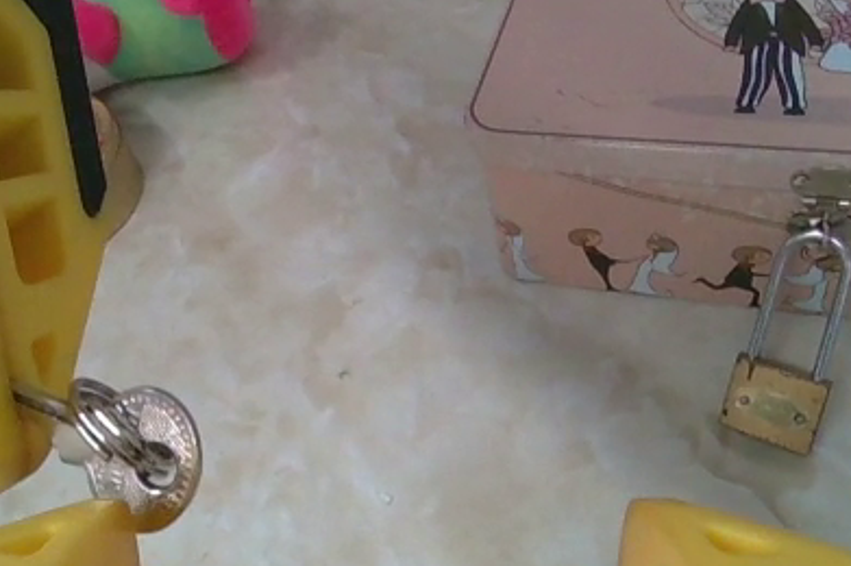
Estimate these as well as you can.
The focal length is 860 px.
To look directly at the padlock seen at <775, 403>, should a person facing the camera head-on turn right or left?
Left
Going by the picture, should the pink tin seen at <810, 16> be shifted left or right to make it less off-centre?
Left
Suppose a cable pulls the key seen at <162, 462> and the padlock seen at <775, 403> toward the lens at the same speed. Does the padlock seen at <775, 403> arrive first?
No
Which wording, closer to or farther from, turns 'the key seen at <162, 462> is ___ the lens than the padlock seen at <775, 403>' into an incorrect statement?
Farther from
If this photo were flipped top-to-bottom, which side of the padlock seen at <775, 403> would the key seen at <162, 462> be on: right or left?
Left
